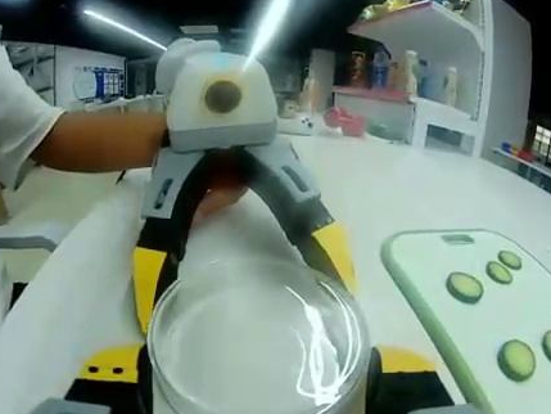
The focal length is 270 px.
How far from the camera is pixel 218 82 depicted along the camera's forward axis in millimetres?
151

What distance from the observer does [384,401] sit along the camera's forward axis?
0.206ft

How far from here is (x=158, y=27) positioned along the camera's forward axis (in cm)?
473.4

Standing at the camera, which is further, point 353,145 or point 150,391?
point 353,145

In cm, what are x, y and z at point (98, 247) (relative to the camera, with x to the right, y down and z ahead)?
(-14.5, 3.2, 18.7)

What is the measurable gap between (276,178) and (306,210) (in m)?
0.031

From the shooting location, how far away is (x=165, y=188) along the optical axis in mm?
167

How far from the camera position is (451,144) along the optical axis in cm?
97.7

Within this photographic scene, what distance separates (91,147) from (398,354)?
337 millimetres

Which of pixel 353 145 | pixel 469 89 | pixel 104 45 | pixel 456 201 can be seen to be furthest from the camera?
pixel 104 45

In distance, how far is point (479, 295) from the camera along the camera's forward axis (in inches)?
5.78

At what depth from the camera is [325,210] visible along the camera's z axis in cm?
17.0

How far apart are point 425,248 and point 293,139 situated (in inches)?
19.41

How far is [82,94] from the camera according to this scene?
456.9 cm

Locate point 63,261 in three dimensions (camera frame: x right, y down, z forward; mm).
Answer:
(-167, 41, 163)

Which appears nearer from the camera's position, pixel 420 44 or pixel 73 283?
pixel 73 283

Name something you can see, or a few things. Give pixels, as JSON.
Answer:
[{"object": "clear glass petri dish", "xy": [258, 347]}, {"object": "green-rimmed white board", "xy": [481, 347]}]

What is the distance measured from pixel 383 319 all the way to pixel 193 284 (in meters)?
0.114
